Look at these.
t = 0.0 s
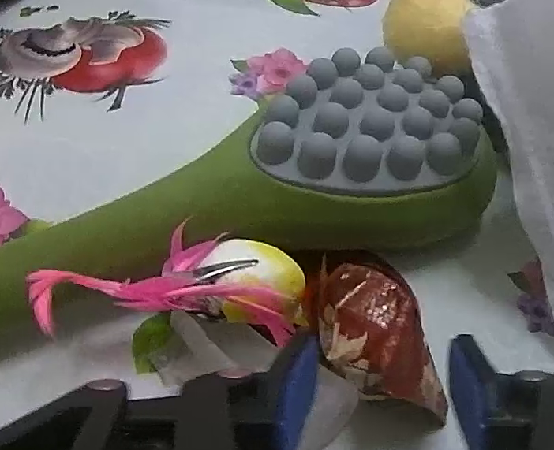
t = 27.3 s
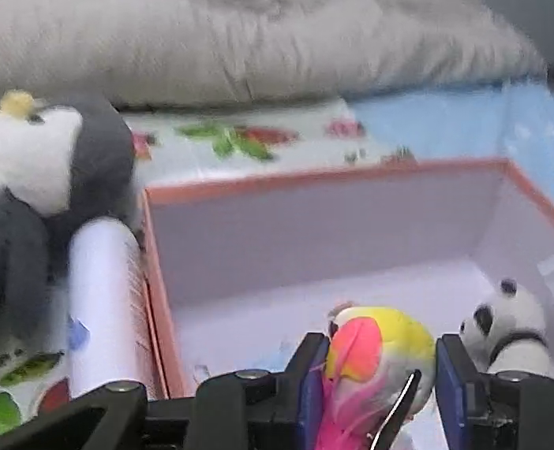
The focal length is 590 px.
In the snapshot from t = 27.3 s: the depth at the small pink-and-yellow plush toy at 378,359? around 13.9 cm
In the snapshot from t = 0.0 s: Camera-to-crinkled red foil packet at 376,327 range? around 17.3 cm
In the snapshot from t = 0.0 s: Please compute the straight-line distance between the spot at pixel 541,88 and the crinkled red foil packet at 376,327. around 10.1 cm
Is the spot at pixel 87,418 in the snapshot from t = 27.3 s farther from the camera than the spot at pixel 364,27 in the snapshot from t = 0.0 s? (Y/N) N
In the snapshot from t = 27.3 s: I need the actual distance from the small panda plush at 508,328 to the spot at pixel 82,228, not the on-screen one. around 34.2 cm
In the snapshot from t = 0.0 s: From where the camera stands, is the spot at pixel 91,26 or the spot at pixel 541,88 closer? the spot at pixel 541,88
